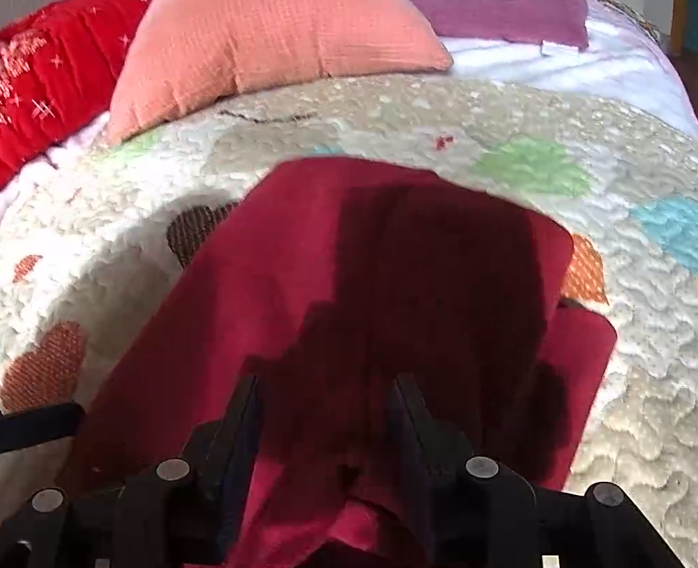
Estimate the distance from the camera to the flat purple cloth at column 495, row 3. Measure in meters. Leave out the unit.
0.530
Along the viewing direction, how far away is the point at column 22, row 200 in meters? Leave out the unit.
0.446
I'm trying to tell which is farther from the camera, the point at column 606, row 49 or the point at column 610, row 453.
point at column 606, row 49
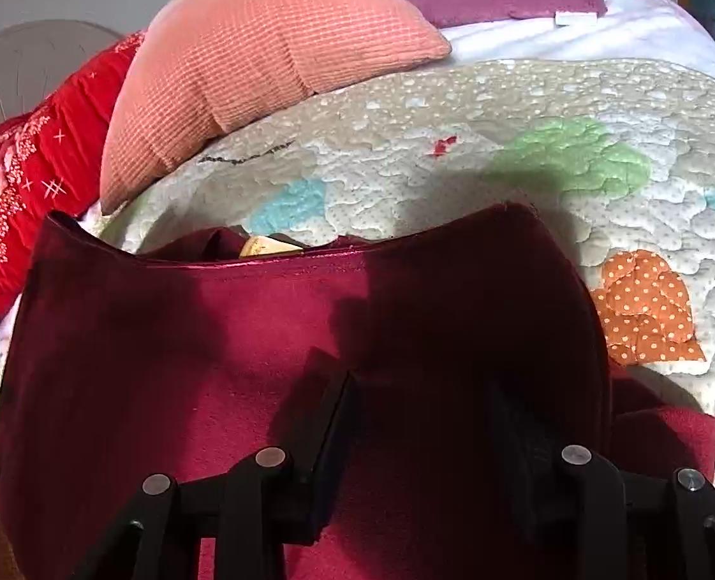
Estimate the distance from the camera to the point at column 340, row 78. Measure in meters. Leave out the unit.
0.341
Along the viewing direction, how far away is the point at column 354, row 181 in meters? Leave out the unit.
0.249
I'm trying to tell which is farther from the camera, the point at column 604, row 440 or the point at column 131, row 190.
point at column 131, row 190
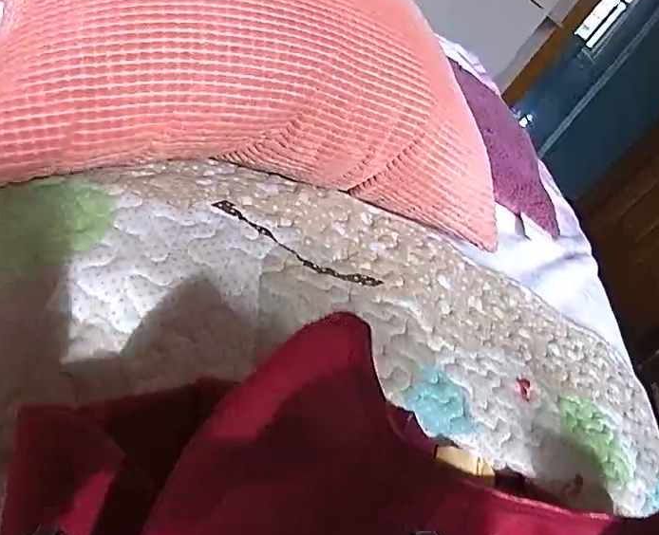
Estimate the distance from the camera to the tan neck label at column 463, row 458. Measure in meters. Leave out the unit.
0.312
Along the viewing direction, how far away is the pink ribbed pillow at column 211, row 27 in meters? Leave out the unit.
0.294
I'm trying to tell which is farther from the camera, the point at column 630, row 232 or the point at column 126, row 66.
point at column 630, row 232
